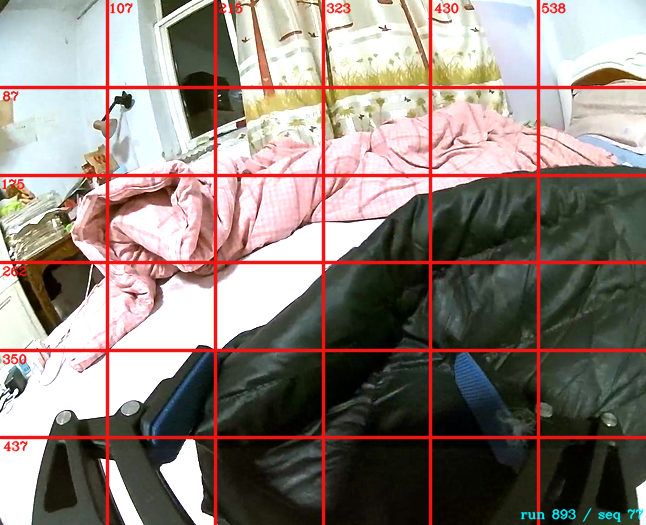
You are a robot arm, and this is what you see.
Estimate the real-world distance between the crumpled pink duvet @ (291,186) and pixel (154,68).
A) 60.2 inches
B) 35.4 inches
A
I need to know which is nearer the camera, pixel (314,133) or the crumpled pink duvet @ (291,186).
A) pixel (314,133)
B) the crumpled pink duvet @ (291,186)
B
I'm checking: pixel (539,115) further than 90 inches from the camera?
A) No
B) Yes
A
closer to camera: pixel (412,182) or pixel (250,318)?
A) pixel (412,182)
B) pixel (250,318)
B
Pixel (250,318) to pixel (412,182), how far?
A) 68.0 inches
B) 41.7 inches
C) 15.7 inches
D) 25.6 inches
C
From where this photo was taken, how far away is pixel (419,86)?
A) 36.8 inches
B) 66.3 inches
A
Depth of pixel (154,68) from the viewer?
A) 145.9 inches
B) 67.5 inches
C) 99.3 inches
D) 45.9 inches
D
